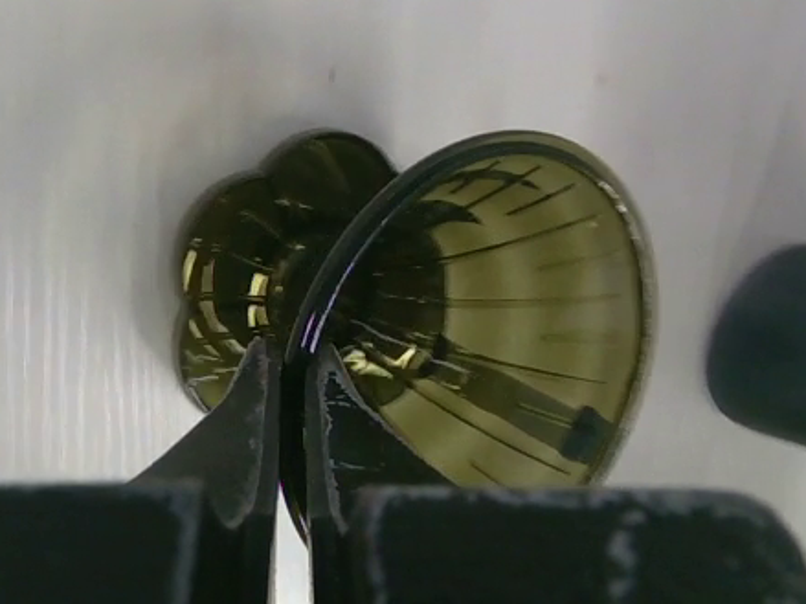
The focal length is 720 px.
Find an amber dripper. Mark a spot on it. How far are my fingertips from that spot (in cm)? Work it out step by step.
Where the fingertips would meet: at (296, 357), depth ≈ 14.9 cm
Amber dripper: at (476, 283), depth ≈ 19.6 cm
Ahead = object depth - fingertip depth = 19.6 - 14.9 = 4.7 cm
Right of the fingertips ≈ 4.9 cm
Down from the fingertips ≈ -1.5 cm
Distance = √(ahead² + right² + down²) = √(4.7² + 4.9² + (-1.5)²) = 7.0 cm
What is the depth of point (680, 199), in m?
0.281
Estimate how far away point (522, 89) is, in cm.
23.6
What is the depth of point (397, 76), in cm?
21.6
